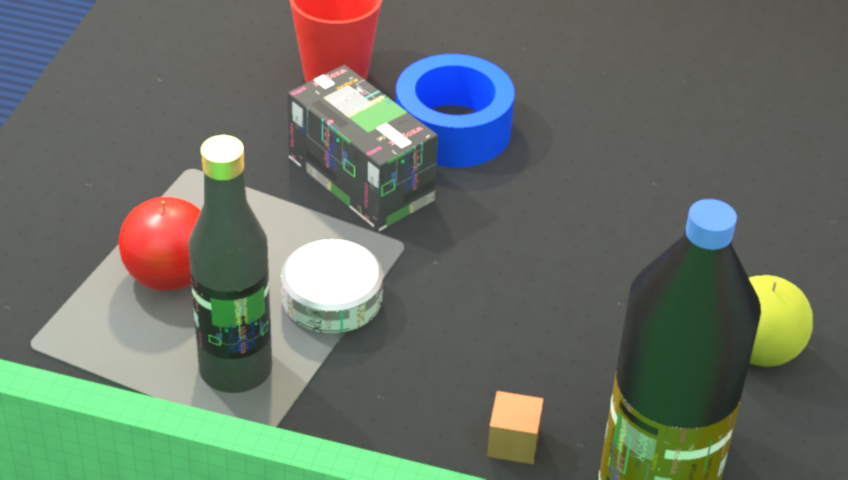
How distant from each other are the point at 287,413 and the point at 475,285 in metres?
0.21

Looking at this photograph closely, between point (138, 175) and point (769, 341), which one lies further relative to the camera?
point (138, 175)

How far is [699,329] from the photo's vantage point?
109.4cm

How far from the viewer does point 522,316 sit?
4.723ft

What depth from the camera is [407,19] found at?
1.75 m

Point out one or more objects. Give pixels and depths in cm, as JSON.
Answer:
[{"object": "box", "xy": [362, 146], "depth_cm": 147.5}, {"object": "cup", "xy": [335, 37], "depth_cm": 158.9}]

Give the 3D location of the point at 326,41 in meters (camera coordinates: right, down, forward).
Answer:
(-0.092, -0.187, 1.594)

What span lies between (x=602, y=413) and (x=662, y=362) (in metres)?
0.26

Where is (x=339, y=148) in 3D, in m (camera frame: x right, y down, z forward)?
(-0.075, -0.081, 1.499)

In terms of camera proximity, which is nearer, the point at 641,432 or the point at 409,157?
the point at 641,432

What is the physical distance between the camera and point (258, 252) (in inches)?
50.28

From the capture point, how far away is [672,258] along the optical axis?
1.10 m

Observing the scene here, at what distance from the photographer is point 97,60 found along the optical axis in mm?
1679

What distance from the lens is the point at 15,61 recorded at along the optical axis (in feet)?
9.19

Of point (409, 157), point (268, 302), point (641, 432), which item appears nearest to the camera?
point (641, 432)

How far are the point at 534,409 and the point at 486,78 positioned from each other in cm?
40.8

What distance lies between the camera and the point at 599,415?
4.466 feet

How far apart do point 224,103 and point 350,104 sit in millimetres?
174
